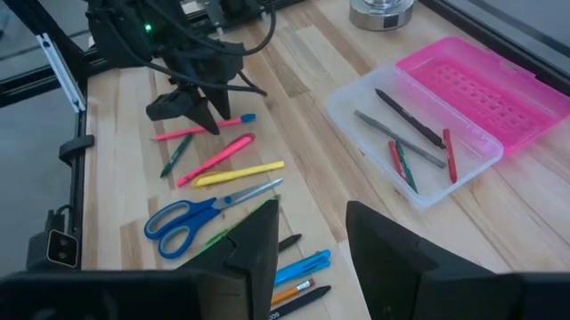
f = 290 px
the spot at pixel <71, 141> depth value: 0.51 meters
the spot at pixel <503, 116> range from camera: 0.42 meters
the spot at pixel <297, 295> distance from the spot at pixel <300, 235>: 0.07 meters
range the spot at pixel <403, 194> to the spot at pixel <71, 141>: 0.55 meters
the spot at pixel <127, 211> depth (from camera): 0.42 meters
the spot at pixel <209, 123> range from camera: 0.44 meters
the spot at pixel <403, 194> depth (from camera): 0.38 meters
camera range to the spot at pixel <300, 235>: 0.36 meters
